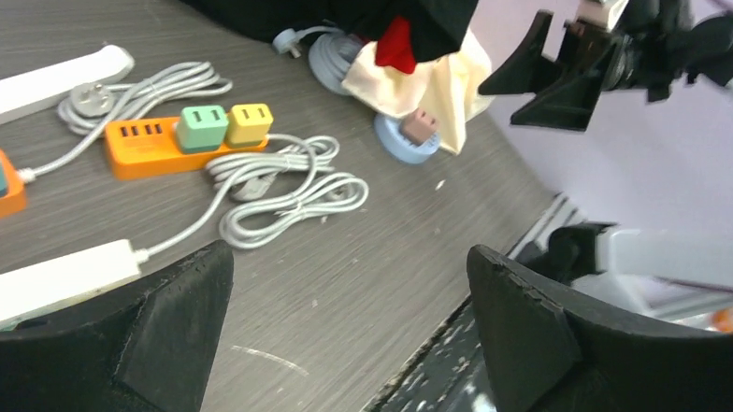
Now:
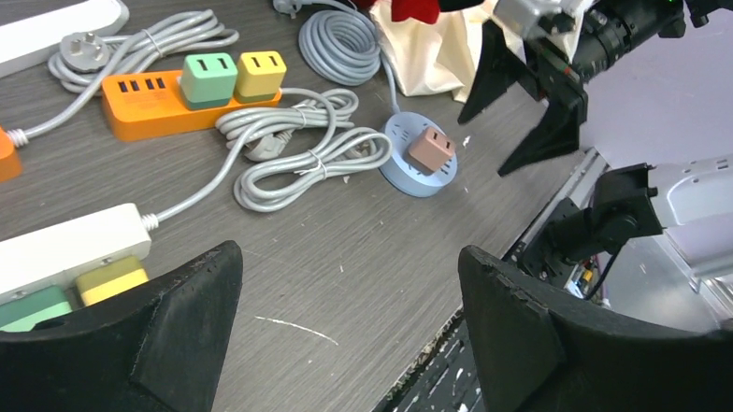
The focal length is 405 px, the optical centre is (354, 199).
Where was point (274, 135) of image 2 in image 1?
[259, 178]
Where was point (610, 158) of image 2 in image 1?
[578, 203]
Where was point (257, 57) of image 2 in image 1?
[247, 109]
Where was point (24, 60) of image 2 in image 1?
[37, 105]
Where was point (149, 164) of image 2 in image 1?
[142, 202]
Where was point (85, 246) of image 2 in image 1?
[81, 278]
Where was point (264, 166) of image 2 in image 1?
[248, 206]
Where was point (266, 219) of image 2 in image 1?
[247, 255]
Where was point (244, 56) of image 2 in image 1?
[235, 108]
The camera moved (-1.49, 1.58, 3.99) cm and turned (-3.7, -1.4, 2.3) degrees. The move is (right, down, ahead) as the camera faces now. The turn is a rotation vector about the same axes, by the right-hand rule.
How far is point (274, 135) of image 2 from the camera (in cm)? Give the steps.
Same point in image 1: (259, 178)
Lens distortion: small
Without the rotation = (259, 178) rotated by (3.7, 1.4, -2.3) degrees = (268, 155)
Shift in y = 155 - 135 = 20 px
Pixels from centre = 155 - 199 = -44 px
Depth = (focal length * move down - pixels from centre * move ahead) / shift = (405 * 1.58 - (-44) * 3.99) / 20 = (639.9 - (-175.56)) / 20 = 815.46 / 20 = 40.8 cm
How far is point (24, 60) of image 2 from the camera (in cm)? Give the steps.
Same point in image 1: (37, 105)
Lens distortion: small
Without the rotation = (37, 105) rotated by (3.7, 1.4, -2.3) degrees = (44, 92)
Shift in y = 92 - 60 = 32 px
Pixels from centre = 92 - 199 = -107 px
Depth = (focal length * move down - pixels from centre * move ahead) / shift = (405 * 1.58 - (-107) * 3.99) / 32 = (639.9 - (-426.93)) / 32 = 1066.83 / 32 = 33.3 cm
